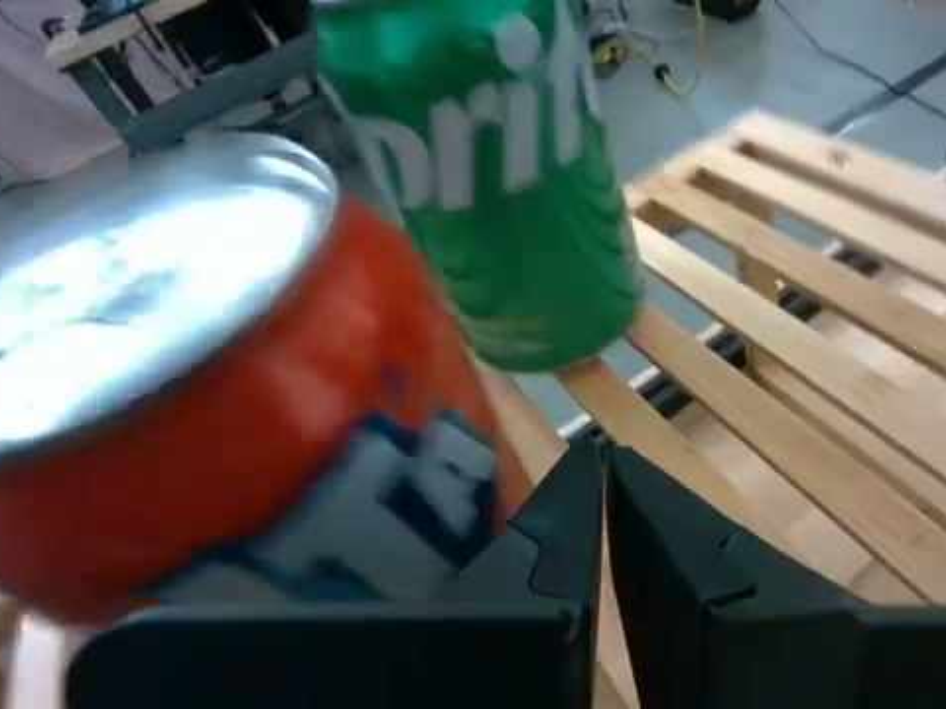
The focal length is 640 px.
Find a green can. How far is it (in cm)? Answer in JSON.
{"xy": [489, 178], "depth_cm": 15.2}
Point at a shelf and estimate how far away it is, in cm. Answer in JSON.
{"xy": [893, 296], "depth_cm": 19.3}
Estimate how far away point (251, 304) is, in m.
0.09
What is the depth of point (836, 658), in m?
0.04
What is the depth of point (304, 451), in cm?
8.8
